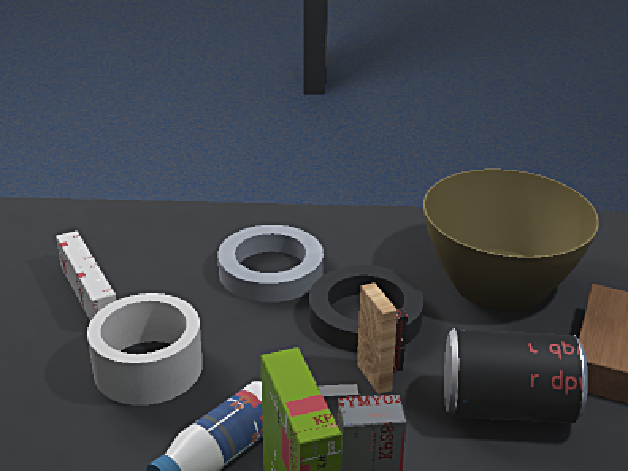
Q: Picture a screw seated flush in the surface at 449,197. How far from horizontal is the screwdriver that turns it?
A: approximately 18 deg
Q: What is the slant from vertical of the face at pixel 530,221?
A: approximately 24 deg
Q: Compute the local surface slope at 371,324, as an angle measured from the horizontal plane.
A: approximately 90 deg
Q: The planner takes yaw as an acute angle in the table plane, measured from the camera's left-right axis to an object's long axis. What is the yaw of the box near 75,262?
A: approximately 61 deg
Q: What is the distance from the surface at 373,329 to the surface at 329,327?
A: approximately 8cm
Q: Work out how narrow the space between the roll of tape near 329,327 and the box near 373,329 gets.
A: approximately 1cm
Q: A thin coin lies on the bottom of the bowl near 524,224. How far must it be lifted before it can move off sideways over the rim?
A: approximately 8cm
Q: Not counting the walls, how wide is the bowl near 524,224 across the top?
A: approximately 17cm
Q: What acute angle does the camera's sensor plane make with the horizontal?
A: approximately 58 deg
